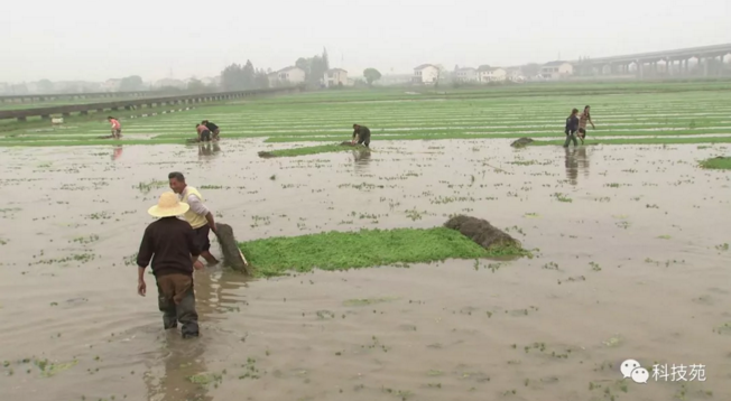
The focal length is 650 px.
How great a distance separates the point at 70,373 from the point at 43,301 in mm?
2607

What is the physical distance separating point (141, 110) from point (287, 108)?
13451 millimetres

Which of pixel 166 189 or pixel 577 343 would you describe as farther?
pixel 166 189

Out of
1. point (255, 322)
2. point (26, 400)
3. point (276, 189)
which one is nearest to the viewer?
point (26, 400)

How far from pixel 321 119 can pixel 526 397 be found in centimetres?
4000

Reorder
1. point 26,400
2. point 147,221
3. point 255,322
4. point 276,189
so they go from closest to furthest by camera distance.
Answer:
point 26,400, point 255,322, point 147,221, point 276,189

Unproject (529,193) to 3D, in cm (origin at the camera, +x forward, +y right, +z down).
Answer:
(1584, 403, -18)

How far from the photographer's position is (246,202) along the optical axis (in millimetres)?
15727

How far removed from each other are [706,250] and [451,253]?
416 cm

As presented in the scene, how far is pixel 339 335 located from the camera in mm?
7445

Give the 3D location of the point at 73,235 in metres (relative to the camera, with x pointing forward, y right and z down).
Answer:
(12.62, -5.71, 0.69)

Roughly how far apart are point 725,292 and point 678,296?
0.64 meters

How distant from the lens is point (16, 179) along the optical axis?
20391 millimetres

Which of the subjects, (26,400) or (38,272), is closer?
(26,400)

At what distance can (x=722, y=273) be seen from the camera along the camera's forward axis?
366 inches

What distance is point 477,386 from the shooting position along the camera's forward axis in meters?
6.20

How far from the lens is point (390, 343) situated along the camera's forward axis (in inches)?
283

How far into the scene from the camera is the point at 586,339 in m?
7.17

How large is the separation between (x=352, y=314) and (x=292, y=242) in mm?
3242

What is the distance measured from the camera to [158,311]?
8.36 metres

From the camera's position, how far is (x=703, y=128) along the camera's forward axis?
30969 mm

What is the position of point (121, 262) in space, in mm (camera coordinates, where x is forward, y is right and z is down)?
(10695, -4036, 1030)

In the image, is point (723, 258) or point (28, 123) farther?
point (28, 123)
